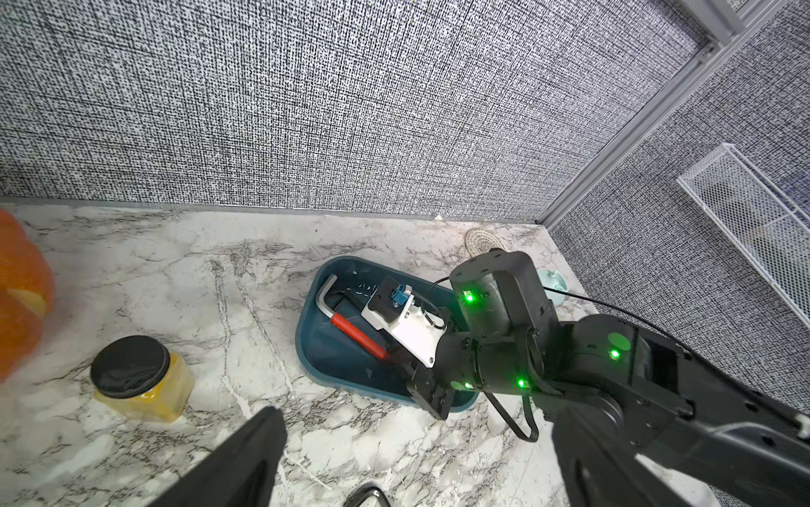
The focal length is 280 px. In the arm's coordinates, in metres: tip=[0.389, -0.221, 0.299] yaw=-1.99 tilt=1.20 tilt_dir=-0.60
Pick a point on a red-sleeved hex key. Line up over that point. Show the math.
Red-sleeved hex key: at (357, 336)
Where the gripper would land: (303, 480)
Gap right in the picture ≈ 0.033 m
Gap up in the picture ≈ 0.146 m
Picture right, in the arm's axes = (cos(yaw), sin(yaw)) = (cos(-1.99), sin(-1.99)) = (-0.407, -0.913)
Picture up, in the arm's axes = (-sin(yaw), cos(yaw)) = (0.913, -0.407)
Move = gap right * picture right + gap up * picture up = 0.033 * (-0.407, -0.913) + 0.146 * (0.913, -0.407) = (0.120, -0.090) m
New position = tip + move = (0.389, -0.221) + (0.120, -0.090) = (0.509, -0.311) m
Distance to move = sqrt(0.120^2 + (-0.090)^2) = 0.150 m
Lined up already (within 0.02 m)? 0.150 >= 0.02, so no
